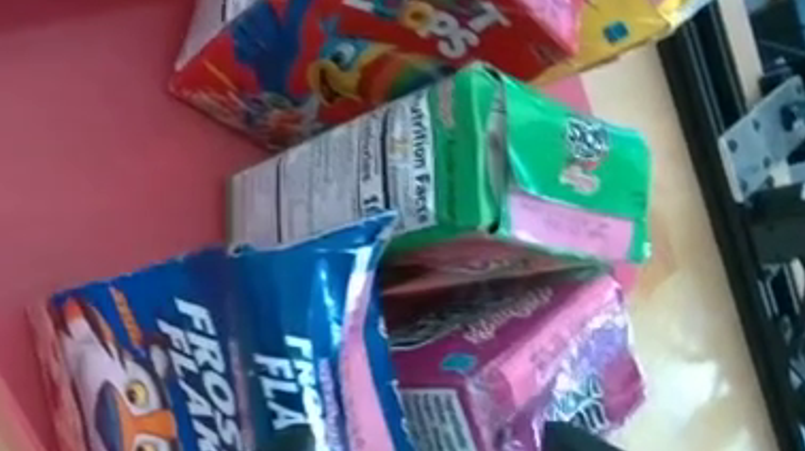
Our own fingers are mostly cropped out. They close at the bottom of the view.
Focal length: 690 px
Query: Would you say the pink packet seen at 514,392 is less than 40mm from the gripper's fingertips? Format: JSON
Result: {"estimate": false}
Query: Tell me whether the green packet seen at 524,158 sits left of the fingers. Format: JSON
Result: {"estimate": false}
Query: Approach-axis distance from fingertips to the blue packet seen at 216,437, please. Answer in millimeters. A rough figure will do. Format: JSON
Result: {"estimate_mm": 36}
Query: For alignment with the blue packet seen at 216,437, what lateral step should the arm take, in millimeters? A rough figure will do. Format: JSON Count right as positive.
Result: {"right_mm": -41}
Query: Relative to my gripper, is the red carton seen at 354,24 on the left or the right? Format: JSON
Result: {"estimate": "left"}
